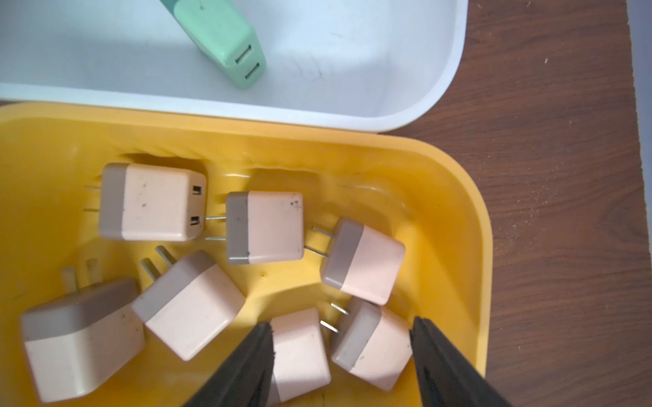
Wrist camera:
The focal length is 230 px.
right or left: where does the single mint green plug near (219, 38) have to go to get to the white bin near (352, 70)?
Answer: Right.
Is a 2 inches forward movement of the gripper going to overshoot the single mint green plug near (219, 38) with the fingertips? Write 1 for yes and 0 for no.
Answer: 0
